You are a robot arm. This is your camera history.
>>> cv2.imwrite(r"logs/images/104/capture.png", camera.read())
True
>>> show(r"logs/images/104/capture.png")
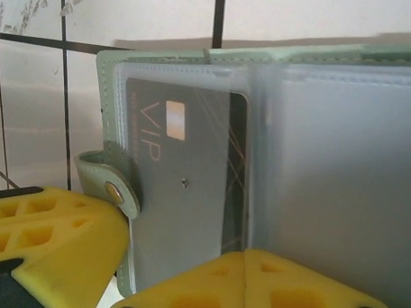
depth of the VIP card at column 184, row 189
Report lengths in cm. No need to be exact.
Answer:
around 11 cm
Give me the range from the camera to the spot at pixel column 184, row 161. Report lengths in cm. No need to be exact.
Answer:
around 11 cm
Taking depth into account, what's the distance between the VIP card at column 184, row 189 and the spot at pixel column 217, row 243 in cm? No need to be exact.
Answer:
around 2 cm
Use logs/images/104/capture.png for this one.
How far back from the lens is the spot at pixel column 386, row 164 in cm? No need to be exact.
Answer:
around 7 cm
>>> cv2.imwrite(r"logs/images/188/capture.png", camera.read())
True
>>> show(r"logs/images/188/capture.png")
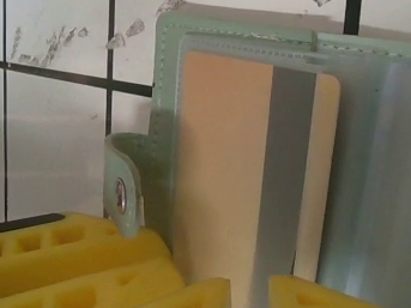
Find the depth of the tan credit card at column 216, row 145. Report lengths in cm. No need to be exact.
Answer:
around 13 cm
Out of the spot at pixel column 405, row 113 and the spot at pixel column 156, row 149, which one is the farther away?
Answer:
the spot at pixel column 156, row 149
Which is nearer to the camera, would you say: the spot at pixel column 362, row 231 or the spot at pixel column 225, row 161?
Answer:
the spot at pixel column 362, row 231
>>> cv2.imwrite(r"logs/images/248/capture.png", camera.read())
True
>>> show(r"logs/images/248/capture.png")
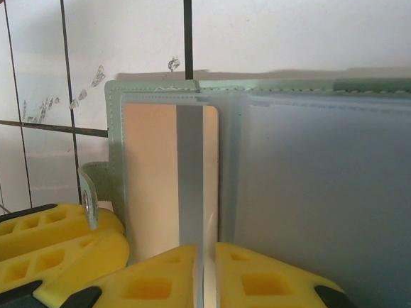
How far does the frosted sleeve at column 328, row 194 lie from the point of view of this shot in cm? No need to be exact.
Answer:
around 8 cm
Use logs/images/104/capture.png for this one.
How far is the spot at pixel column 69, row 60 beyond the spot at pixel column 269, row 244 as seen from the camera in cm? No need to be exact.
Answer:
around 8 cm
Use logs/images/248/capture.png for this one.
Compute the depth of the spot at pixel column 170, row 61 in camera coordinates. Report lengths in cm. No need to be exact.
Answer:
around 11 cm
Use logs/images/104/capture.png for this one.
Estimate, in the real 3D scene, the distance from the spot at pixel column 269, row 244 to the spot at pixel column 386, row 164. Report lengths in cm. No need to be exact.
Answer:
around 4 cm
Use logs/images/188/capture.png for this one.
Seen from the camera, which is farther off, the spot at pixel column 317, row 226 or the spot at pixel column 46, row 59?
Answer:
the spot at pixel column 46, row 59
